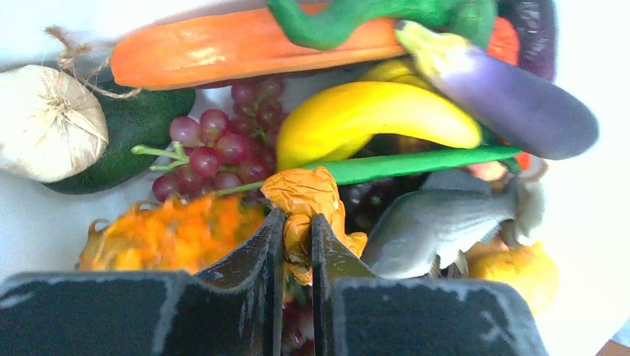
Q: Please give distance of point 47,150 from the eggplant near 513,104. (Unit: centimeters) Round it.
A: roughly 25 cm
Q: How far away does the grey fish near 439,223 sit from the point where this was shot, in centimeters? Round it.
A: roughly 23 cm
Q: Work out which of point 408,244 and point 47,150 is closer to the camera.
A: point 47,150
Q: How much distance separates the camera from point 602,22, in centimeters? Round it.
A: roughly 24 cm
